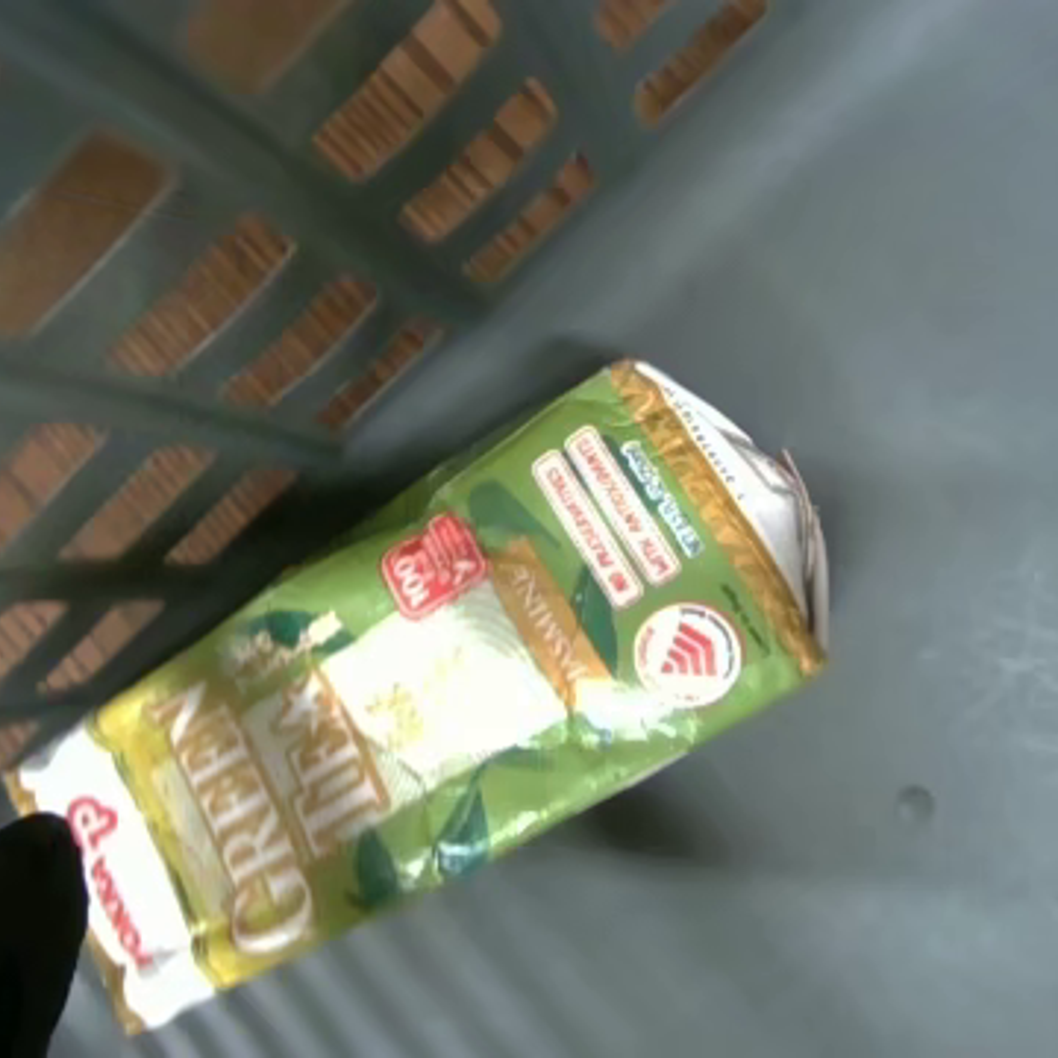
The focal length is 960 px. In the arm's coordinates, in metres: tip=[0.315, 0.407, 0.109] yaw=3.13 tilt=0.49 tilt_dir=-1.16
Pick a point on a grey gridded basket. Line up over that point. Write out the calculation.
Grey gridded basket: at (57, 245)
Spot straight below the gripper: (626, 764)
Offset right in the picture ≈ -0.052 m
Offset up in the picture ≈ 0.062 m
Picture right, in the arm's axes = (cos(yaw), sin(yaw)) = (cos(3.13), sin(3.13)) = (-1.000, 0.012)
Picture up, in the arm's axes = (-sin(yaw), cos(yaw)) = (-0.012, -1.000)
Move = offset right * picture right + offset up * picture up = -0.052 * (-1.000, 0.012) + 0.062 * (-0.012, -1.000) = (0.051, -0.063) m
Target = tip + move = (0.315, 0.407) + (0.051, -0.063) = (0.366, 0.344) m
Distance to move = sqrt(0.051^2 + (-0.063)^2) = 0.081 m
Already lined up (within 0.02 m)? 0.081 >= 0.02, so no
